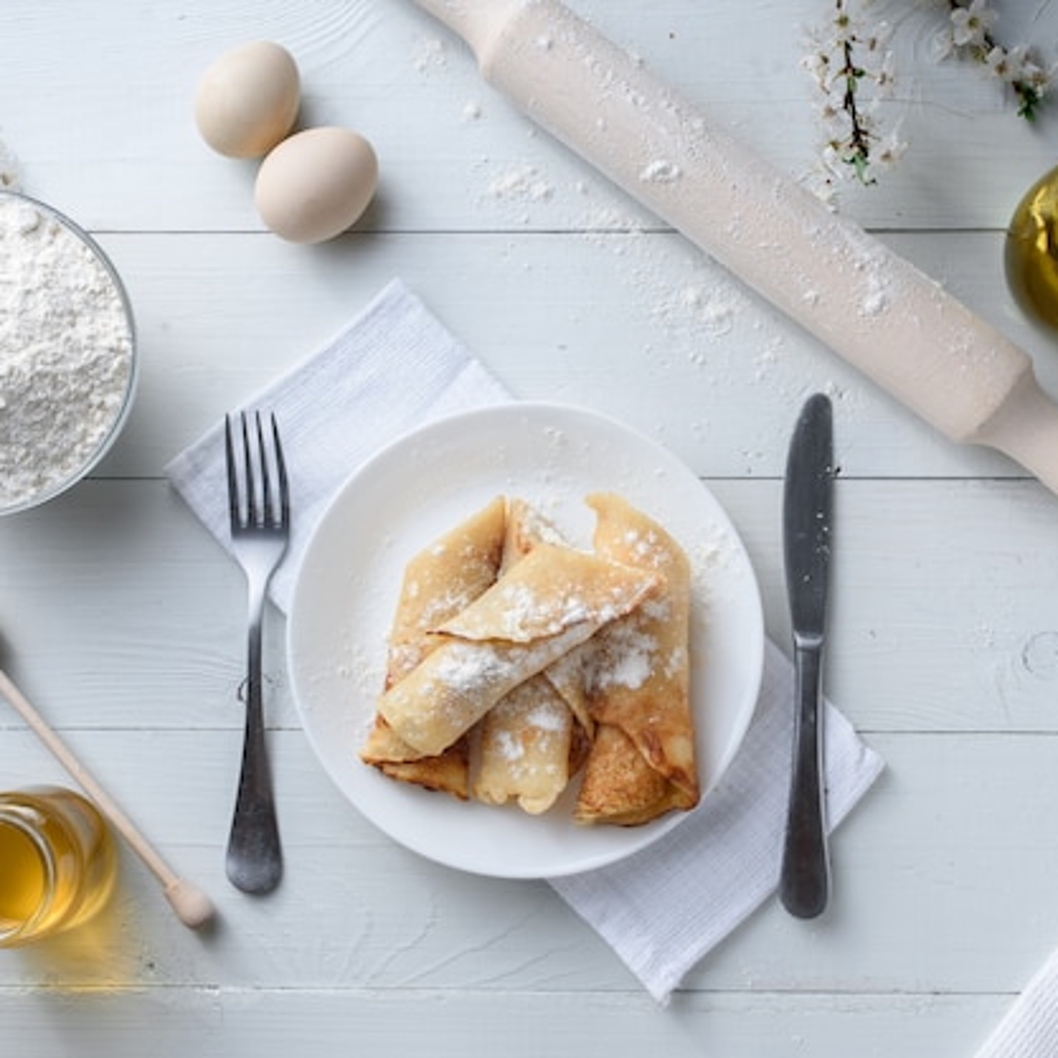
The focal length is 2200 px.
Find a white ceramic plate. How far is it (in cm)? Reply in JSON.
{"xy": [430, 511], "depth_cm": 89.8}
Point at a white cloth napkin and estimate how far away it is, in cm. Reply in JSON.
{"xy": [726, 820], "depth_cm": 89.9}
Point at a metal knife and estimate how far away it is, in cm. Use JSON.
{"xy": [805, 653], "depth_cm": 89.4}
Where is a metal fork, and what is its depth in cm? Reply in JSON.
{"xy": [260, 564], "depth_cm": 90.6}
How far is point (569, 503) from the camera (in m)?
0.897
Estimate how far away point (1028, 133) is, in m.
0.922
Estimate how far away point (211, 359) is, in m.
0.931
